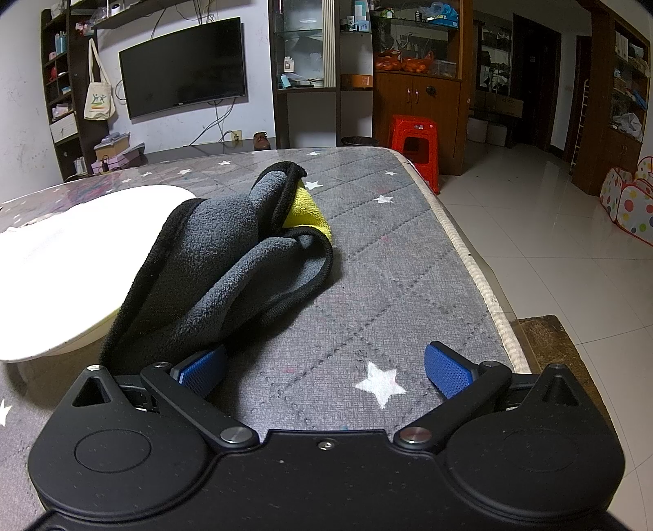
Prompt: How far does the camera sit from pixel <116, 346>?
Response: 107 millimeters

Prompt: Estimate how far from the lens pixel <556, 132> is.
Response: 3178 millimeters

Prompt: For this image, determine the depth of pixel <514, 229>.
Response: 1591 millimeters

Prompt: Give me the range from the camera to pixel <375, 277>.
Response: 209 millimeters

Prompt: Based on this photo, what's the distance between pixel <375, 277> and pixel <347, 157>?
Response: 286 millimeters

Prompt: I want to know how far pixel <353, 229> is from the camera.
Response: 262 millimeters

